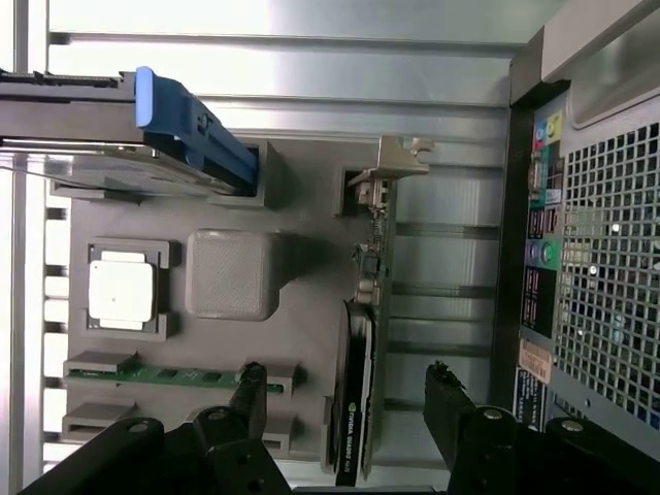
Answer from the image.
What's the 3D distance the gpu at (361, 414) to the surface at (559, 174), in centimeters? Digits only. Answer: 16.3
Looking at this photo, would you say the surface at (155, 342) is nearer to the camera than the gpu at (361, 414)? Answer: No.
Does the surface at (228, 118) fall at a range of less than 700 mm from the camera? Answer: Yes.
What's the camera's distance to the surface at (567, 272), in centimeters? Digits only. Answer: 20.5
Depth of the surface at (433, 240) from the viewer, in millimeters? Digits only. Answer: 271
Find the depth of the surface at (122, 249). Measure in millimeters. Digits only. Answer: 261
